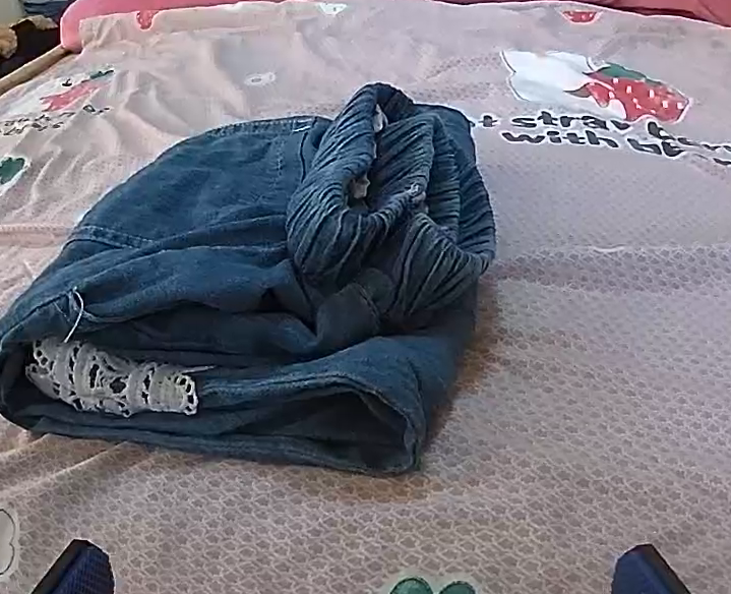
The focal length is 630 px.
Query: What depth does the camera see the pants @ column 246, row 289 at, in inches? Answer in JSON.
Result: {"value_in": 7.4}
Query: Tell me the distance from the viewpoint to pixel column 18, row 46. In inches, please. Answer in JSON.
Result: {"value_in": 63.2}
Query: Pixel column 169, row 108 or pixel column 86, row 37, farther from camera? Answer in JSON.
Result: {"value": "pixel column 86, row 37"}
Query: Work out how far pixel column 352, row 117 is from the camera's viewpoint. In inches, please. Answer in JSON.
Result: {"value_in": 9.4}
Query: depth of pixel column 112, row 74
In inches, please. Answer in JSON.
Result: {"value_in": 26.6}
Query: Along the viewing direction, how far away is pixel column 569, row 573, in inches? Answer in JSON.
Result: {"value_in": 5.8}
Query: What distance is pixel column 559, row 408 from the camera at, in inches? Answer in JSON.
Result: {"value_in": 7.6}
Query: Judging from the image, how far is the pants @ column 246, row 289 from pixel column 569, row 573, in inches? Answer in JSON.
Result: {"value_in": 4.9}
